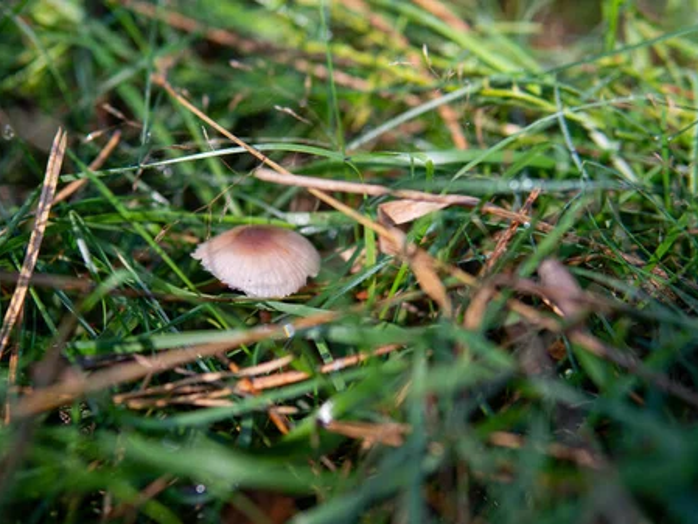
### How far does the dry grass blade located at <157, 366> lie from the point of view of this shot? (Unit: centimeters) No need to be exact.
13 cm

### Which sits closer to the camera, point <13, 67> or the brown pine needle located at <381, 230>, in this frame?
the brown pine needle located at <381, 230>

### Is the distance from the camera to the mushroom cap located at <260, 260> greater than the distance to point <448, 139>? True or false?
false

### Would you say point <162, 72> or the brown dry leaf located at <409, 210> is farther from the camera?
point <162, 72>

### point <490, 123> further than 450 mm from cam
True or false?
false

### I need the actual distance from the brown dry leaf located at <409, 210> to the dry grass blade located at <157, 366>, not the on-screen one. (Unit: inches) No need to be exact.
2 in

